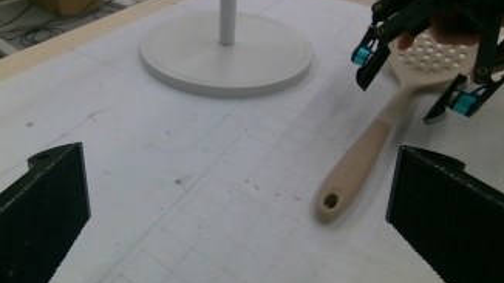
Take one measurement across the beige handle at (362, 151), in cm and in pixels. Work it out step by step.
Actual size ≈ 2.0 cm
Edge pixels: (353, 144), (374, 160)
Size in the image = sqrt((374 - 353)^2 + (160 - 144)^2) = 26 px
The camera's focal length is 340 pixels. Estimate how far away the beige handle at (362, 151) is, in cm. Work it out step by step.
Distance from the camera = focal length * actual size / size in the image = 340 * 2.0 / 26 = 26.2 cm
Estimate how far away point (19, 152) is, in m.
0.283
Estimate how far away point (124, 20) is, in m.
0.495
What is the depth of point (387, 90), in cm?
36.6
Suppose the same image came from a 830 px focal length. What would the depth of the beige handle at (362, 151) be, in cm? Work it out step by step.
Distance from the camera = focal length * actual size / size in the image = 830 * 2.0 / 26 = 63.8 cm
